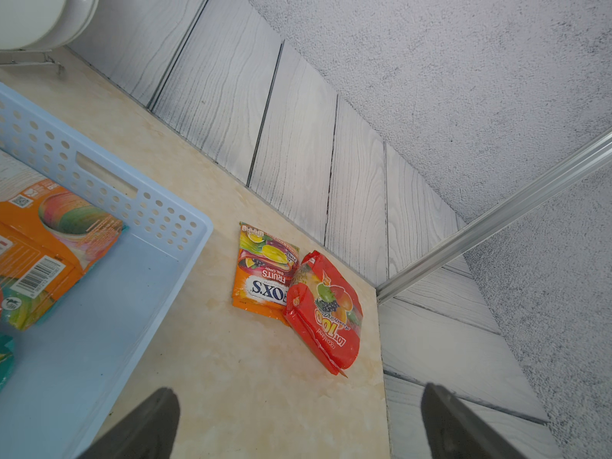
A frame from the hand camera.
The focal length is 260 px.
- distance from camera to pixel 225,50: 17.7 inches
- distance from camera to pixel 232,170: 21.7 inches
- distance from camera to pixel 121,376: 7.1 inches
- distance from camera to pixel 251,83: 18.6 inches
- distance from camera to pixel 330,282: 17.3 inches
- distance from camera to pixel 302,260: 18.8 inches
